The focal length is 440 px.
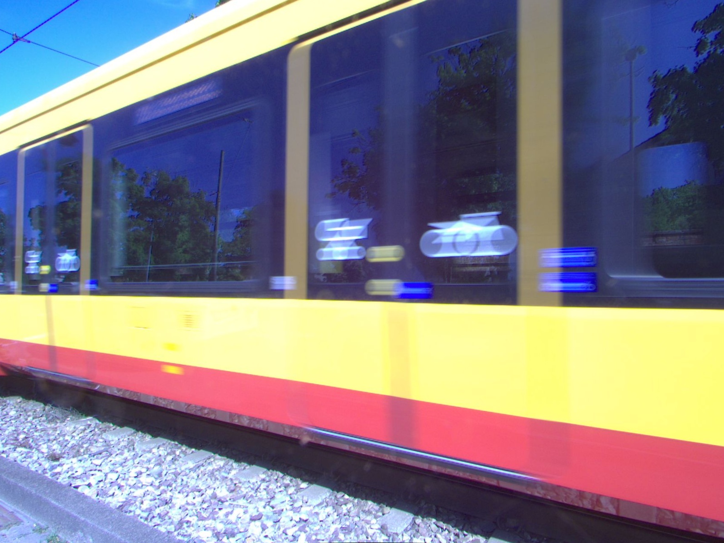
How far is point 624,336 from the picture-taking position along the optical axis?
1.98m

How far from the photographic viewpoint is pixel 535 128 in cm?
202

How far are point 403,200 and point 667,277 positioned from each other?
1244mm

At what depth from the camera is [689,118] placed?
1.83m

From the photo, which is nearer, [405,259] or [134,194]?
[405,259]

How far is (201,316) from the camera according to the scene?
10.8 feet

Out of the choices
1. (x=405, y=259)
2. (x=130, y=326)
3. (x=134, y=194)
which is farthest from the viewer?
(x=134, y=194)

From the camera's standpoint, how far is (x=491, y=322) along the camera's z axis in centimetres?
212

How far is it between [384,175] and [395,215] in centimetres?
22

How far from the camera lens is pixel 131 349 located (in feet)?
12.6

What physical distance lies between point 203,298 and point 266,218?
791mm

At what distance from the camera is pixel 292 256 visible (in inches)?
108

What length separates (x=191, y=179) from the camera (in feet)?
11.4

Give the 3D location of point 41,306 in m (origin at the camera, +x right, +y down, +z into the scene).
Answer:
(-3.36, 0.35, 4.72)

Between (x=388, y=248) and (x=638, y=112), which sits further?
(x=388, y=248)

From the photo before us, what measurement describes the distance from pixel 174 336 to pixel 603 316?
2.99 metres

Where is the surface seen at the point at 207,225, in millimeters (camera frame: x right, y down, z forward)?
(-1209, -344, 3501)

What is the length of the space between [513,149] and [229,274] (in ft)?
6.59

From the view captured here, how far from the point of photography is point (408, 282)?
2.37 meters

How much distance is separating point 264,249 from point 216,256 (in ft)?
1.62

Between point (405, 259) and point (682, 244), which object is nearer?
point (682, 244)

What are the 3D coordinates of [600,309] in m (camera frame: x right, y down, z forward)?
(1.11, 0.17, 2.04)

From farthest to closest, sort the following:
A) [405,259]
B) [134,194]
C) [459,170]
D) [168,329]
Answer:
[134,194] → [459,170] → [168,329] → [405,259]
